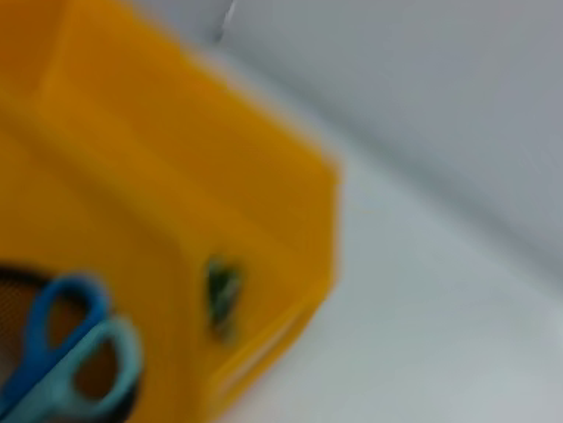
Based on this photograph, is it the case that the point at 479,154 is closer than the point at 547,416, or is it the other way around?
the point at 547,416

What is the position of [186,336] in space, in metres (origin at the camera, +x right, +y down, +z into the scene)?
(-0.039, 0.052, 0.367)

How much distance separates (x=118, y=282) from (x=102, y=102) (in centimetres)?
15.7

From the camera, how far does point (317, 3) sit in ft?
2.61

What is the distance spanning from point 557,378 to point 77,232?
409 millimetres

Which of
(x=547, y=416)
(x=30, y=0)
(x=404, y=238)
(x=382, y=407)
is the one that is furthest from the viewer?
(x=404, y=238)

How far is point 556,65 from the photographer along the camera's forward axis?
73.9 cm

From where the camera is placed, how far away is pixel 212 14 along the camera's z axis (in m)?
0.79

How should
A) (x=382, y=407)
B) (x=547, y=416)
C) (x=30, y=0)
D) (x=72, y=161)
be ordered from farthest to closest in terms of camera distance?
(x=547, y=416) → (x=382, y=407) → (x=30, y=0) → (x=72, y=161)

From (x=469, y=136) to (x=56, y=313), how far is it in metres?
0.53

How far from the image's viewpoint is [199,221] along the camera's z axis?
0.50m

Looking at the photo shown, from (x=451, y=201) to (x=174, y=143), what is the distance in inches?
14.87

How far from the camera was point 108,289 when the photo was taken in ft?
1.25

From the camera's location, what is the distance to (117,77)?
19.36 inches

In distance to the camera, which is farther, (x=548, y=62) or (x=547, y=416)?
(x=548, y=62)

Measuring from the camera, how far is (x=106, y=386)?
0.31 meters

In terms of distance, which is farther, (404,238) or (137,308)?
(404,238)

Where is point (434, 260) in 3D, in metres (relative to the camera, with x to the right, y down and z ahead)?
(0.117, 0.038, 0.703)

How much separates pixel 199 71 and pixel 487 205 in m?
0.40

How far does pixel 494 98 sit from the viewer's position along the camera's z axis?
76.4 cm

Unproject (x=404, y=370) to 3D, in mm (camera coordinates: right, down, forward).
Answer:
(77, 101, 569)

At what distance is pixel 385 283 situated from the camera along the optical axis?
643 millimetres

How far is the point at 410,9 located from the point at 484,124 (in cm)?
11.4
